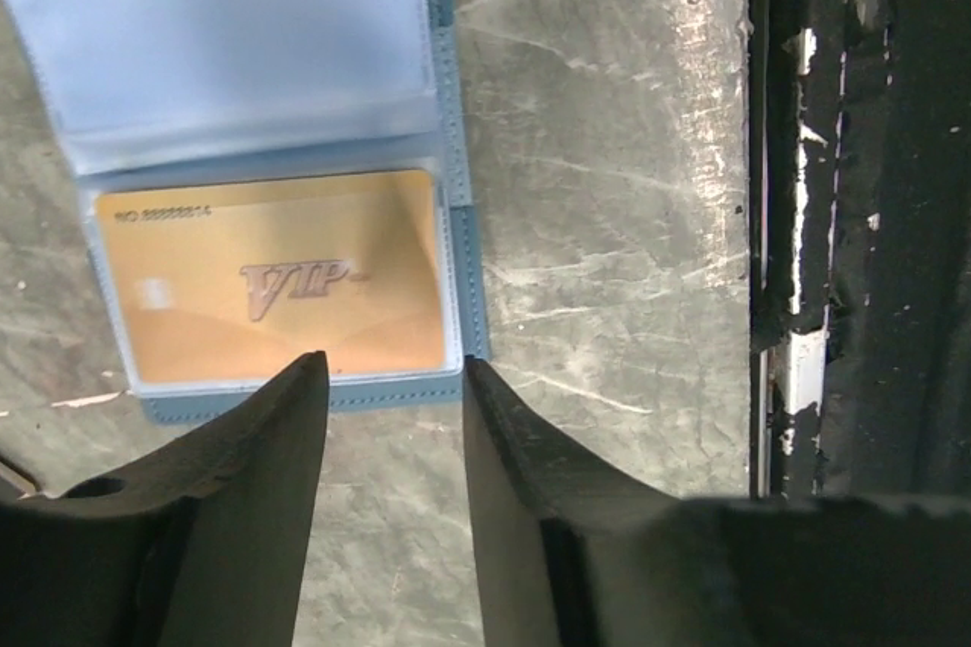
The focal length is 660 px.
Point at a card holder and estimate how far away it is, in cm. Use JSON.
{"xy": [240, 46], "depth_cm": 14.7}
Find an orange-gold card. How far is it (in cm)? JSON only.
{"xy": [277, 269], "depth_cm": 16.7}
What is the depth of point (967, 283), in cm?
17.5
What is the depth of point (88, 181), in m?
0.169
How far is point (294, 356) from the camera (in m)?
0.177
